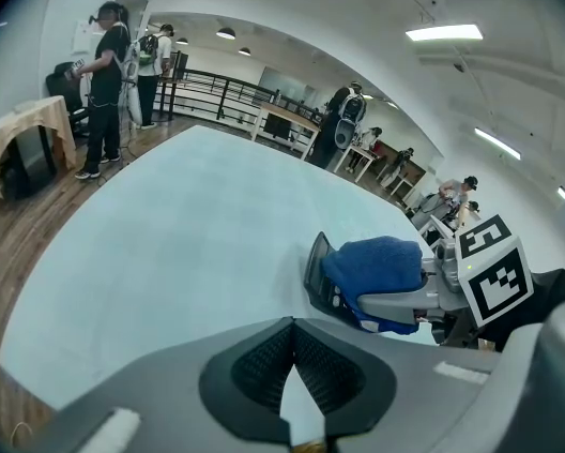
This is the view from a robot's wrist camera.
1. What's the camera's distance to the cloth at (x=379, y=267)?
173 mm.
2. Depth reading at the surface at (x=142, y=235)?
182 mm.
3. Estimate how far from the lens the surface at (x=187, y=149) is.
384 mm.
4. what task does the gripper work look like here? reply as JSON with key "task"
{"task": "handling a bunched blue cloth with the grippers, possibly folding or wiping"}
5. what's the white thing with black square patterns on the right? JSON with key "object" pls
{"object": "fiducial marker block mounted on the other gripper"}
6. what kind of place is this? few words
indoor workspace with several work tables
